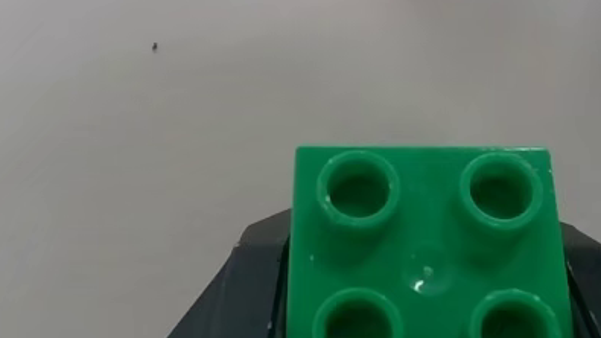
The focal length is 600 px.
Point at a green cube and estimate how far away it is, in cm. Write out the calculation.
Pixel: (431, 280)
Opposite edges: (288, 279), (566, 285)
Apparent size = √((566 − 288)² + (285 − 279)²) = 278 px
Real size ≈ 3.3 cm
Distance from the camera = focal length × real size ÷ apparent size = 600 × 3.3 ÷ 278 = 7.1 cm
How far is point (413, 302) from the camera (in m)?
0.071
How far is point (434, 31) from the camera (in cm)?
12.8
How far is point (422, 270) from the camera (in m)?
0.072
